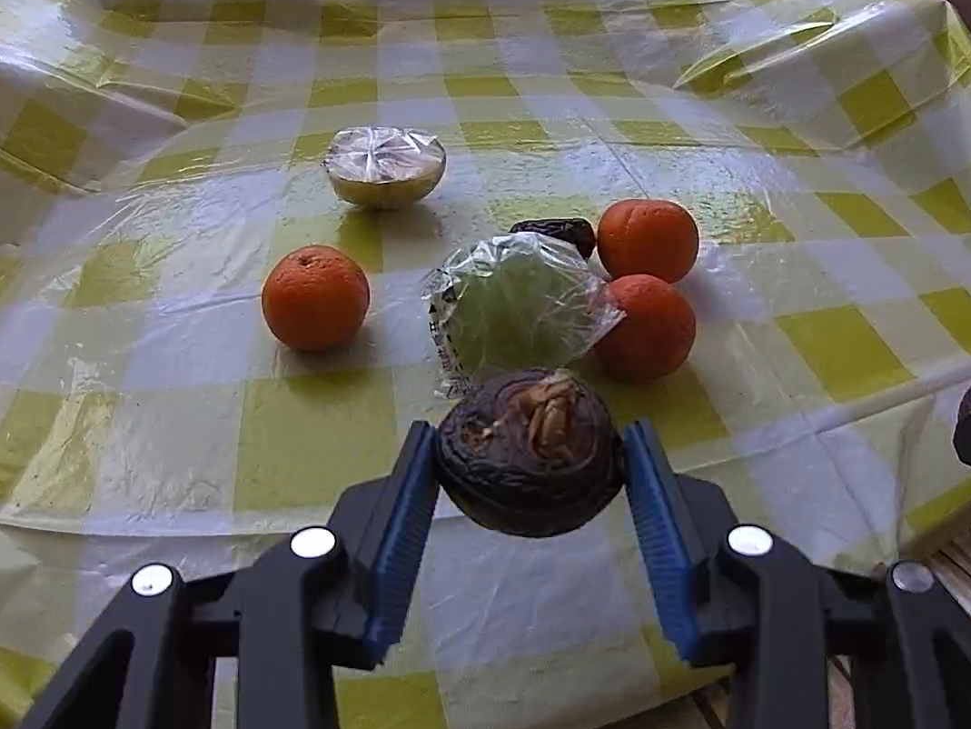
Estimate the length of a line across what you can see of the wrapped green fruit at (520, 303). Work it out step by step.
Actual span: about 6.0 cm
Opposite edges: (430, 327), (605, 282)
Apparent span = sqrt((605 - 430)^2 + (327 - 282)^2) = 181 px
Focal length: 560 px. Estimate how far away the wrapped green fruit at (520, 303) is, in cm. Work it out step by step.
Depth = focal length * actual span / apparent span = 560 * 6.0 / 181 = 18.6 cm
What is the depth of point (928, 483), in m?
0.173
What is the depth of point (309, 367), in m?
0.197
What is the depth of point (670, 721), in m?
0.122
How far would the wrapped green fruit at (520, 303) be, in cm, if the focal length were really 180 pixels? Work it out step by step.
Depth = focal length * actual span / apparent span = 180 * 6.0 / 181 = 6.0 cm
